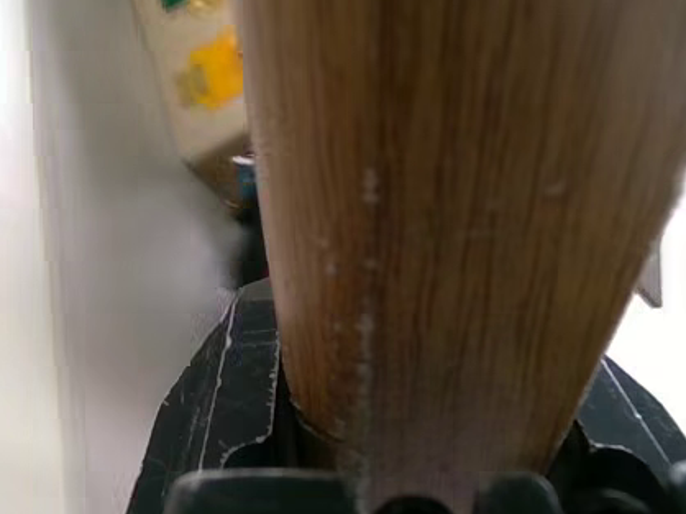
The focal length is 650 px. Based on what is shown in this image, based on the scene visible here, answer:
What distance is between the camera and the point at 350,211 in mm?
62

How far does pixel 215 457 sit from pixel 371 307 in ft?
0.070

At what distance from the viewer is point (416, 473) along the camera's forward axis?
0.212 ft

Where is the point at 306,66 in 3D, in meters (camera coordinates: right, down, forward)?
(-0.003, -0.016, 0.055)

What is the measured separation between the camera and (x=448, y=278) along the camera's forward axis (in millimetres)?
66

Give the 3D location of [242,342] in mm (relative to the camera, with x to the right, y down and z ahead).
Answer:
(-12, 10, 77)

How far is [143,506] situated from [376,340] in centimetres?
2.8

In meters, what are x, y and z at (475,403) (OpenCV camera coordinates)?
(0.013, 0.014, 0.062)

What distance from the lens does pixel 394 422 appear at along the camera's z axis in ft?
0.204

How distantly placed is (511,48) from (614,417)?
0.040 metres

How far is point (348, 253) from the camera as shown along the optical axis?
0.065 metres

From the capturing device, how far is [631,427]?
67mm

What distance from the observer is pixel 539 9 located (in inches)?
1.98

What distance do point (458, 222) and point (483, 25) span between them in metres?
0.019

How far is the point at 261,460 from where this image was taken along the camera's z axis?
6.3 centimetres

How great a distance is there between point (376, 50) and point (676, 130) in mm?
29

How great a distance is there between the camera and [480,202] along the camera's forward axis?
0.061m

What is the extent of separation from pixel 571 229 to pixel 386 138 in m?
0.021
